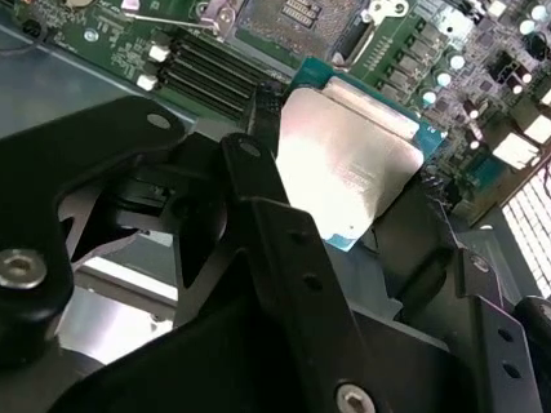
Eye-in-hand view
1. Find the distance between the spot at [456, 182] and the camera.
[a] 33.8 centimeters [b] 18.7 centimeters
a
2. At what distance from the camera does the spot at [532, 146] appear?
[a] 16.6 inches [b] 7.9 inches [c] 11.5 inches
c
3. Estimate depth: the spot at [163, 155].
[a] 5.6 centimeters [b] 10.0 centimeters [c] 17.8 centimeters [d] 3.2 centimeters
b
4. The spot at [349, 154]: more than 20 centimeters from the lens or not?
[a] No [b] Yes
a
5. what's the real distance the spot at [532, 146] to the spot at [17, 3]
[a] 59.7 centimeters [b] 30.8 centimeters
b
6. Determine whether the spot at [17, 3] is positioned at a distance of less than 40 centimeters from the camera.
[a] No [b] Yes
b
